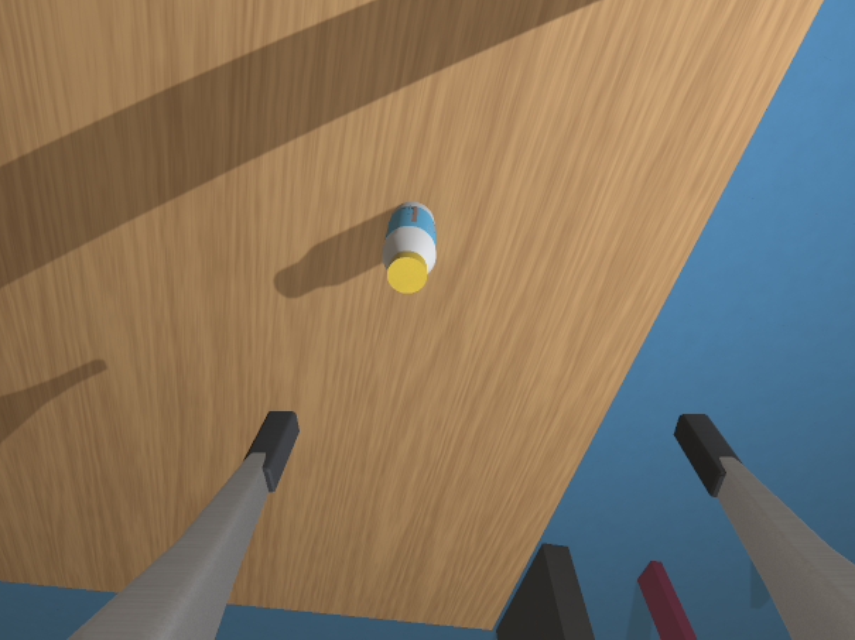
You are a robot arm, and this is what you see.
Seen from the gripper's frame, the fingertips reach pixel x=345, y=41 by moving 10 cm to the left, 10 cm up and 33 cm forward.
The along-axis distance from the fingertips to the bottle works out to 23 cm.
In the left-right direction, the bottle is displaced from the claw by 4 cm to the left.
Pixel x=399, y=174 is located 34 cm from the end effector's fingertips.
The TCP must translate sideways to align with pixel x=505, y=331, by 5 cm to the right.
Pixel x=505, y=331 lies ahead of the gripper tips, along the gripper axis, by 34 cm.
